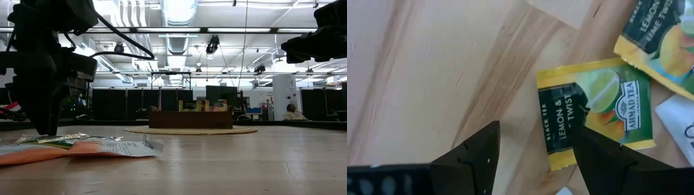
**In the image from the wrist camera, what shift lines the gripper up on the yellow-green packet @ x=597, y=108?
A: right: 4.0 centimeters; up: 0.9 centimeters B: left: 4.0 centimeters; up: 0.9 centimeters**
A

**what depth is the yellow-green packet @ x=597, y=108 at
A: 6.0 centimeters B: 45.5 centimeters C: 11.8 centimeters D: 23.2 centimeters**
C

